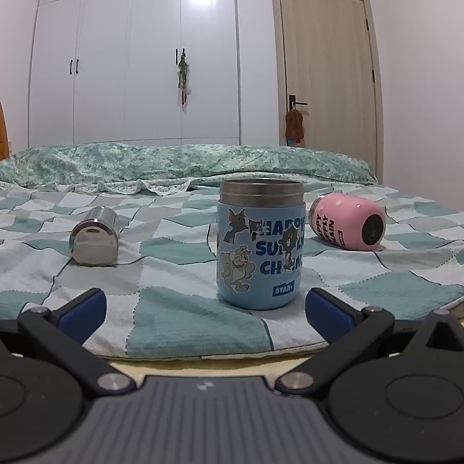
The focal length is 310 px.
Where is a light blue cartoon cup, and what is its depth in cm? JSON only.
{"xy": [260, 214], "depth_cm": 25.5}
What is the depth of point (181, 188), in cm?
105.8
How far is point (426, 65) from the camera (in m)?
1.619
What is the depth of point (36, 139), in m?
2.261
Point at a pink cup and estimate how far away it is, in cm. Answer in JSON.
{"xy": [349, 222], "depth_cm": 41.1}
